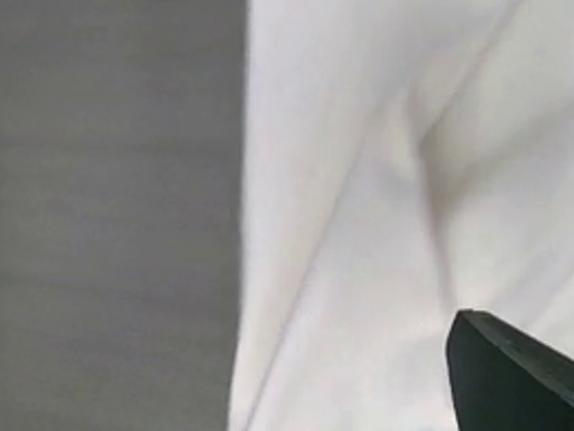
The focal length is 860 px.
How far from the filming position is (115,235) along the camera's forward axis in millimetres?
366

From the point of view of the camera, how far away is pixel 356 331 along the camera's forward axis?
1.054ft

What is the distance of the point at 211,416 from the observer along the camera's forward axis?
0.354 m

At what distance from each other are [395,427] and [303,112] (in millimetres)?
121

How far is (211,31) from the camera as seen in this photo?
336 millimetres

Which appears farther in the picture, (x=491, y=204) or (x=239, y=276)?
(x=239, y=276)

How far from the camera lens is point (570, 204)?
28.5 centimetres

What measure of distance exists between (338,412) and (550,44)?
152 millimetres

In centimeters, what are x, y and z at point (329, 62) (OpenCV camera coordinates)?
(1.5, -5.6, 31.6)

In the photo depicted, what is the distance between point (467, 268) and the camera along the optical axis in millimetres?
301

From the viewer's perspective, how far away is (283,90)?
12.80 inches

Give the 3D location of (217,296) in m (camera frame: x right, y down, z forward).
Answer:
(-0.028, 0.033, 0.347)

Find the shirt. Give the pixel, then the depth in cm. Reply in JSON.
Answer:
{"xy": [564, 143], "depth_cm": 28.4}

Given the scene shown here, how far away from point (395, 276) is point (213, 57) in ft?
0.362

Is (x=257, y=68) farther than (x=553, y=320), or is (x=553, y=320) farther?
(x=257, y=68)

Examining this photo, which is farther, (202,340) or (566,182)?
(202,340)

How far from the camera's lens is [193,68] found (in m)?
0.341

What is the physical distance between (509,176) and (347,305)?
75 mm
